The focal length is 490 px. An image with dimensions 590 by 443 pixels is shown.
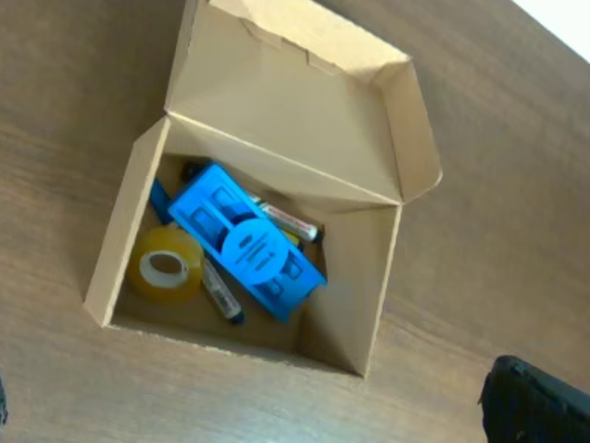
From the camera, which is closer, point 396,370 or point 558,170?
point 396,370

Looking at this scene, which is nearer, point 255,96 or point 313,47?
point 255,96

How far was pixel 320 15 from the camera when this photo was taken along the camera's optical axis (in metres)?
0.395

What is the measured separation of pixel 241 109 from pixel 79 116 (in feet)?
0.441

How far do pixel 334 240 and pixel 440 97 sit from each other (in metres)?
0.221

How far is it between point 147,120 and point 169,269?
12.3 centimetres

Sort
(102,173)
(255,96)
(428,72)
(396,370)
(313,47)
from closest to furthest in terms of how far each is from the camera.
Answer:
(255,96), (102,173), (313,47), (396,370), (428,72)

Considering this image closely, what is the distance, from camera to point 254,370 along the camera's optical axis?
42.8 cm

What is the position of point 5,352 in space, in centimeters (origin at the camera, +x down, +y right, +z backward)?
(9.4, -20.7, -33.5)

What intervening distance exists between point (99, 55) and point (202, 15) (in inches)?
3.51

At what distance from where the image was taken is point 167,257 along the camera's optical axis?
37.1cm

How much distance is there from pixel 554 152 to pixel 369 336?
40.9cm

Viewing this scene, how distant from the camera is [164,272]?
1.212 feet

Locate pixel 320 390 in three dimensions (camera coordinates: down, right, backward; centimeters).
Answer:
(15.5, 2.2, -46.0)

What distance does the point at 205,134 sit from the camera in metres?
0.321

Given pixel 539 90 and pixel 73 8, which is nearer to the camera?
pixel 73 8

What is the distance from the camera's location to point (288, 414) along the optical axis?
1.454 ft

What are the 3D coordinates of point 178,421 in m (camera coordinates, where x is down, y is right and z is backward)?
(0.161, -0.095, -0.395)

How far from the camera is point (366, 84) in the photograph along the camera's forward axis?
444mm

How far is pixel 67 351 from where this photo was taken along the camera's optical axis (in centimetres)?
35.5

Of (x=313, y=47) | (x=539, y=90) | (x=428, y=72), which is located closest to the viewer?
(x=313, y=47)

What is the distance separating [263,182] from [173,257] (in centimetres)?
9.6

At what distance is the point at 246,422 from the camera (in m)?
0.423
